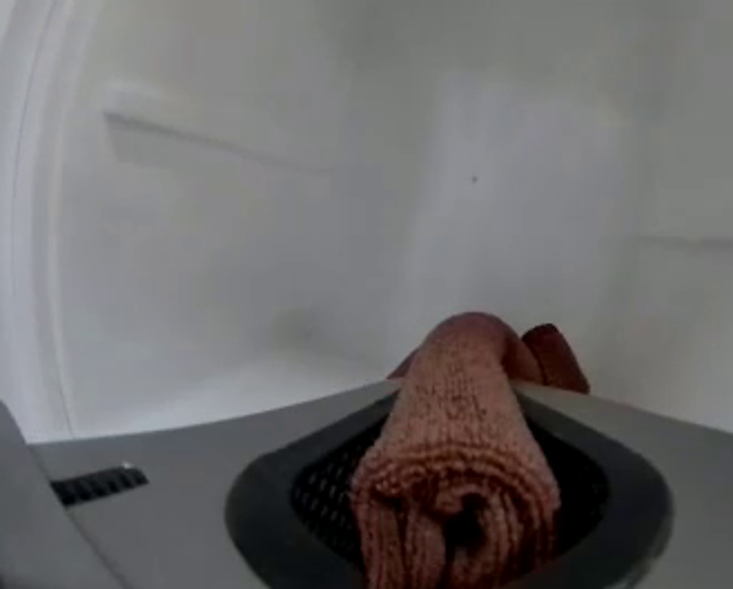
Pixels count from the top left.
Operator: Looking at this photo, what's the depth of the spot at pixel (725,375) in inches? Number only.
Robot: 4.7
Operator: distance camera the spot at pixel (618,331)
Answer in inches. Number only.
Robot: 5.8
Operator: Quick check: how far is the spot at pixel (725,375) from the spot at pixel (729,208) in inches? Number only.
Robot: 3.6
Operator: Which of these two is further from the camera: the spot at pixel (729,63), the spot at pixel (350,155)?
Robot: spot at pixel (350,155)
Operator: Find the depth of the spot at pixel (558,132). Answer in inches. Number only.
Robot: 5.6
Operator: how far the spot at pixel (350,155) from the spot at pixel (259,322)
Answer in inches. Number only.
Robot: 4.5
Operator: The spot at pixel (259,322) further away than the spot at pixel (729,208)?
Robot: Yes
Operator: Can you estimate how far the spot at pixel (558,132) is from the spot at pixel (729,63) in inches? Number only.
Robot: 4.1
